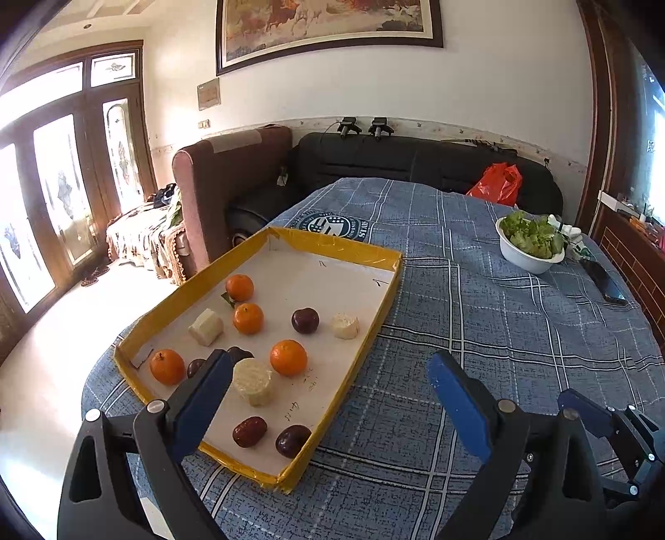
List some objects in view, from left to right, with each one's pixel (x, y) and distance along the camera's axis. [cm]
yellow cardboard tray: [169, 320], 26.8 cm
peeled banana piece: [208, 325], 25.2 cm
black leather sofa: [232, 185], 135.1 cm
brown red date: [247, 433], 16.5 cm
peeled banana piece: [252, 379], 19.5 cm
peeled banana piece: [344, 326], 26.4 cm
red plastic bag: [500, 183], 91.8 cm
white bowl: [533, 265], 33.1 cm
green lettuce: [535, 237], 35.4 cm

